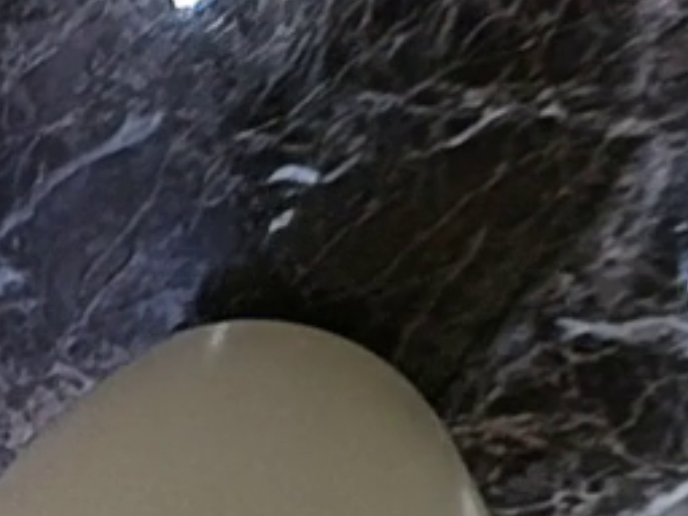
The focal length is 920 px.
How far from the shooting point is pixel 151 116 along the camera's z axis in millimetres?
140

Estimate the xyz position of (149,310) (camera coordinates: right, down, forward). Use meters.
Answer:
(-0.032, 0.008, 0.149)

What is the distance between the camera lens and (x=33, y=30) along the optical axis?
140mm

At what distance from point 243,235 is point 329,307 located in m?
0.017

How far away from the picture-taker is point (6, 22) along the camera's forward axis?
14.1cm

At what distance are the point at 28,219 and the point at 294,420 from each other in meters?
0.074

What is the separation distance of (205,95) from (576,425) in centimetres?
7.7

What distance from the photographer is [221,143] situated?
0.139 metres

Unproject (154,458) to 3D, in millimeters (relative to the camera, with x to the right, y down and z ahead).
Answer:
(-19, 19, 88)

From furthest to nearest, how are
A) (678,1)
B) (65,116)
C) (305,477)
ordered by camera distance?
(65,116) → (678,1) → (305,477)

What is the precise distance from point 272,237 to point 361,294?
0.016 m

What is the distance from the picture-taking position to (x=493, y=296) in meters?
0.138

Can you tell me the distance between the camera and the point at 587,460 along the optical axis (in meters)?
0.142

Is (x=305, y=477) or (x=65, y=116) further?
(x=65, y=116)

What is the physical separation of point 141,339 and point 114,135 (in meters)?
0.034

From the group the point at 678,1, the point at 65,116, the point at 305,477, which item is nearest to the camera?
the point at 305,477

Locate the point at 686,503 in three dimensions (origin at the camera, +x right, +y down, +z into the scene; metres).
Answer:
(0.056, 0.041, 0.141)

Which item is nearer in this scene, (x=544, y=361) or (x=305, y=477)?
(x=305, y=477)

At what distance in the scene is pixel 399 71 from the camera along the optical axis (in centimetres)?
13.1

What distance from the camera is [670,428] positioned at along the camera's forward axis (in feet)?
0.452

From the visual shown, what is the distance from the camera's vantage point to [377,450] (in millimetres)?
101

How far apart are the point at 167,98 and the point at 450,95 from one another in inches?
1.69

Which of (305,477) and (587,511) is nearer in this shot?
(305,477)
